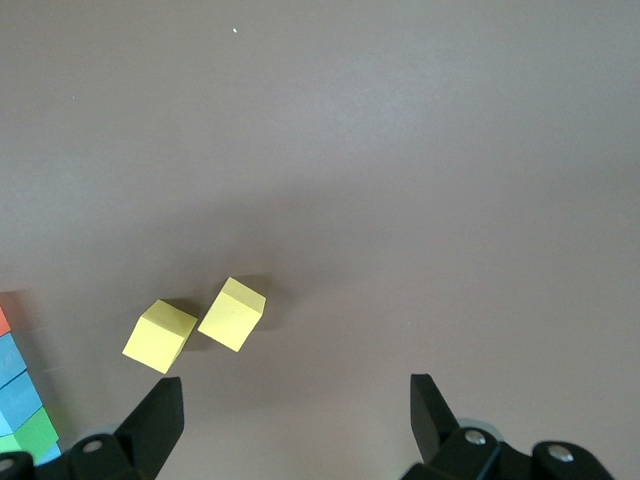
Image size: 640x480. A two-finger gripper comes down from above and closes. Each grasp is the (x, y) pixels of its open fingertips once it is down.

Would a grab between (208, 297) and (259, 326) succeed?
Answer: Yes

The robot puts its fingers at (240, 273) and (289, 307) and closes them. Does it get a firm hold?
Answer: No

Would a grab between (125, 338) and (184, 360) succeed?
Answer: Yes

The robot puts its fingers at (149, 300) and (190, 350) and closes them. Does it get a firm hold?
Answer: Yes

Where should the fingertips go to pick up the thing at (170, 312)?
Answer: [[134, 321], [189, 348]]

